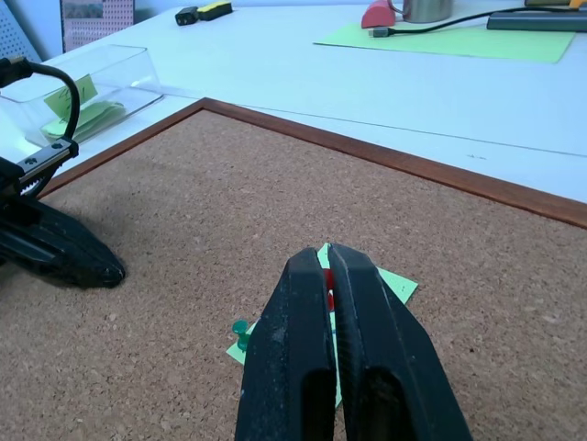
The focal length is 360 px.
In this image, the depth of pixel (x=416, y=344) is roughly 0.065 metres.
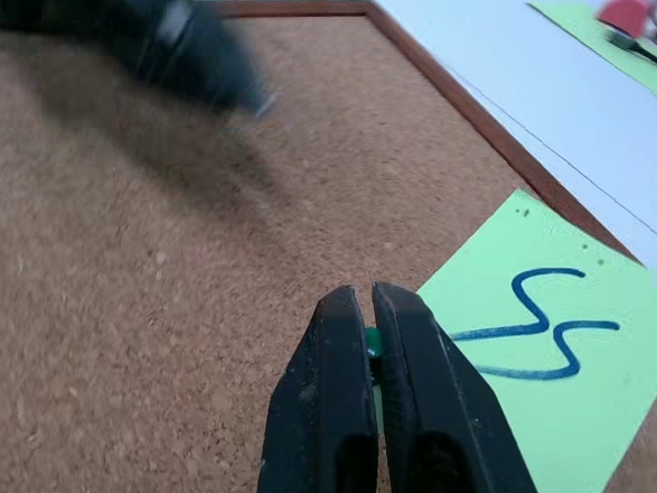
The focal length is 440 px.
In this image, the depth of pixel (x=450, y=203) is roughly 0.202 metres.
